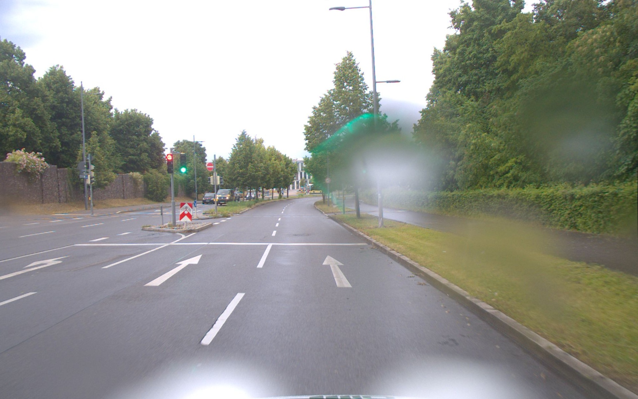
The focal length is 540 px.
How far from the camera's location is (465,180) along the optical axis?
1153 inches

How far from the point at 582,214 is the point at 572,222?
895 millimetres

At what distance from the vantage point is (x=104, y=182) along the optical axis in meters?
49.1

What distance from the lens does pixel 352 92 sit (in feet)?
98.0

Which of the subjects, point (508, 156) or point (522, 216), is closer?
point (522, 216)

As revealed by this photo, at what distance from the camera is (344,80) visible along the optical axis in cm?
3157

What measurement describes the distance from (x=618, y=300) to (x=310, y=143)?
985 inches

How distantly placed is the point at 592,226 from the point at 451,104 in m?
21.1

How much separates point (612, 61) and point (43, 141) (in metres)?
46.8

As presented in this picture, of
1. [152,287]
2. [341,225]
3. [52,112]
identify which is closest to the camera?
[152,287]

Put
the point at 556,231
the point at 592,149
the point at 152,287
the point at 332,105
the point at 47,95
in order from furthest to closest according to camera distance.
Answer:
the point at 47,95 → the point at 332,105 → the point at 592,149 → the point at 556,231 → the point at 152,287

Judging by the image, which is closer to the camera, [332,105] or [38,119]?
[332,105]

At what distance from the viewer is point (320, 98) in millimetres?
31735

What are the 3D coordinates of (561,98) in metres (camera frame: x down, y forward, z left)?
(-4.23, 24.43, -10.80)

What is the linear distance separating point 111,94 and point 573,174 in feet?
209

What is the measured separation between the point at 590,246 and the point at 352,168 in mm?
18871

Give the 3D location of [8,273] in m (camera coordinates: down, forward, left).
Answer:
(1.38, 10.15, 5.98)

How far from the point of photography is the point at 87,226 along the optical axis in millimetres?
23809

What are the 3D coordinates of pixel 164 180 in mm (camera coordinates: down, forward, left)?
(-2025, 71377, 21203)

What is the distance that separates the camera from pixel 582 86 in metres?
20.9

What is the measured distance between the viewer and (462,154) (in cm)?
2893

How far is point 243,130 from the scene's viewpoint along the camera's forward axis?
60545mm

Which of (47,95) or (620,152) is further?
(47,95)
